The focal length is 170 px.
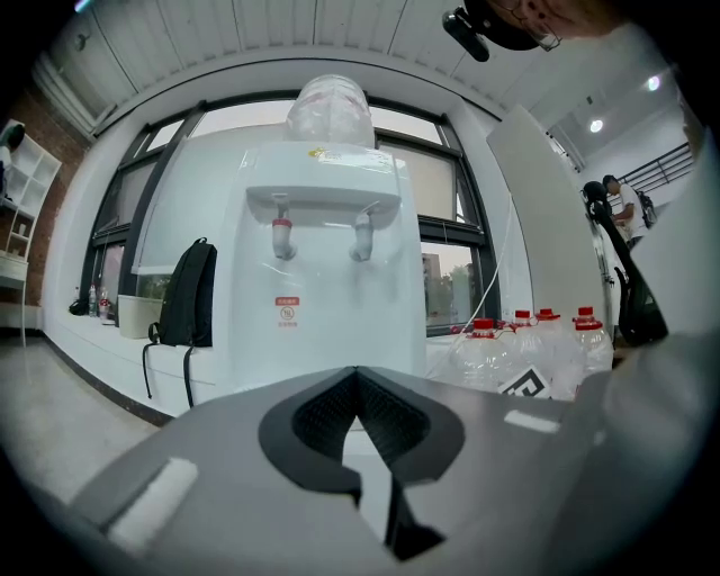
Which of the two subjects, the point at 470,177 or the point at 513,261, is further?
the point at 470,177

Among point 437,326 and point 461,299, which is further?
point 461,299

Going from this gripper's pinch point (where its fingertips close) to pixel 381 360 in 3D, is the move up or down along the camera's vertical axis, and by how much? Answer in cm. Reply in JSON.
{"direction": "down", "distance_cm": 5.6}

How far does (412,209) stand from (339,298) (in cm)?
18.4

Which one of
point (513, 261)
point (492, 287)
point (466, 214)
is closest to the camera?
point (513, 261)

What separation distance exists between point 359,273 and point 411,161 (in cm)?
145.3

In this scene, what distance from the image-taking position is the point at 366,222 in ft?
0.698

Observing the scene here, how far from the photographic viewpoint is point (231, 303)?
193 millimetres

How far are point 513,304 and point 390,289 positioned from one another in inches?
46.84

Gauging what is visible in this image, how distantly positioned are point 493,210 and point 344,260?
140.3cm

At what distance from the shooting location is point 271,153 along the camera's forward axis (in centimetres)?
22.1

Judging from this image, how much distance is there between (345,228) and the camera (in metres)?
0.264

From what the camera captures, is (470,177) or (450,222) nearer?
(450,222)

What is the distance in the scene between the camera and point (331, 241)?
25.7 cm

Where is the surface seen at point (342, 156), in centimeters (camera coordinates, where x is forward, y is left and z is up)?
(24.1, 2.3, 21.3)

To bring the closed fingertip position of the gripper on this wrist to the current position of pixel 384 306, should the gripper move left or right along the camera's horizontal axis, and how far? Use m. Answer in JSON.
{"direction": "right", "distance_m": 0.034}

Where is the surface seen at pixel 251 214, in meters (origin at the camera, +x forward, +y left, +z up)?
(0.217, 0.155, 0.106)

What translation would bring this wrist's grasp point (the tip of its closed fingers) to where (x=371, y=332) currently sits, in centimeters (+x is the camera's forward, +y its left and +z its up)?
(13.3, -1.4, -1.5)

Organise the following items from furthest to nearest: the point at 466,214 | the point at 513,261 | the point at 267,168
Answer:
the point at 466,214 → the point at 513,261 → the point at 267,168

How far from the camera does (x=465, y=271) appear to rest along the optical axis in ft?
4.140

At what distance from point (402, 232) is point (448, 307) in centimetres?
118.4

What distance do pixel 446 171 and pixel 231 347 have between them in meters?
1.823

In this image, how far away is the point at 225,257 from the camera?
19.5 cm

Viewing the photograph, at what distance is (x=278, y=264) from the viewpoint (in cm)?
23.6

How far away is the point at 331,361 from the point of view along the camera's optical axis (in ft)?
0.747

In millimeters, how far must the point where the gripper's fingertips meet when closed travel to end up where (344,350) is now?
133

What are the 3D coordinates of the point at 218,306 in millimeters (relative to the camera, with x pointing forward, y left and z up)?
(186, 180, -27)
